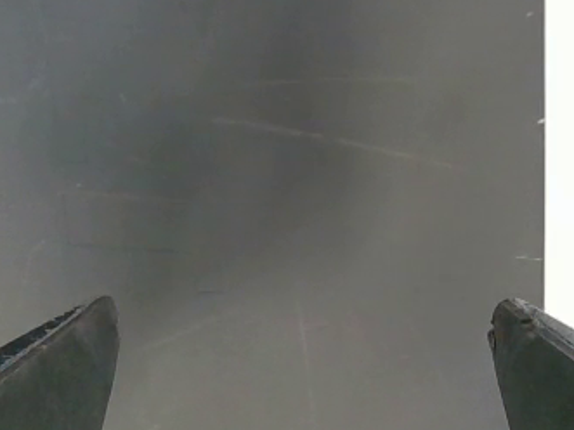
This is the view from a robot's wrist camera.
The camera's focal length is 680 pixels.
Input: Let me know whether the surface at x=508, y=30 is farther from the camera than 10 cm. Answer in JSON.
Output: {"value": true}
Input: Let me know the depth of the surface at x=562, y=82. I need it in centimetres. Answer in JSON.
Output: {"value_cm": 24.1}
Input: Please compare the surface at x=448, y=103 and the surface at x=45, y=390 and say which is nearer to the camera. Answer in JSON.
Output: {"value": "surface at x=45, y=390"}
